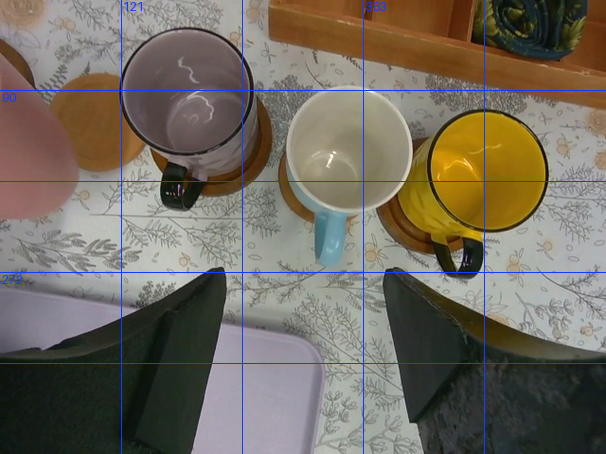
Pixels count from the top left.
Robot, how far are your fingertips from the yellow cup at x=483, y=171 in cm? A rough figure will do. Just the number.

25

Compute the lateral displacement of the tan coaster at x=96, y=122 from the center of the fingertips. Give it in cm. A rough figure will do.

19 left

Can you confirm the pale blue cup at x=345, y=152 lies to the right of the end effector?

yes

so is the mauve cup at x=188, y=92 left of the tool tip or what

yes

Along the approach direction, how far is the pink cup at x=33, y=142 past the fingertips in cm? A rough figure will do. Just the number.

7

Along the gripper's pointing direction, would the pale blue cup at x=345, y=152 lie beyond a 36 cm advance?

no

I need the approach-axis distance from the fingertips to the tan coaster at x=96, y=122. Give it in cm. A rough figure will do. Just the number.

20

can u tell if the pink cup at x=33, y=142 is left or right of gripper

left

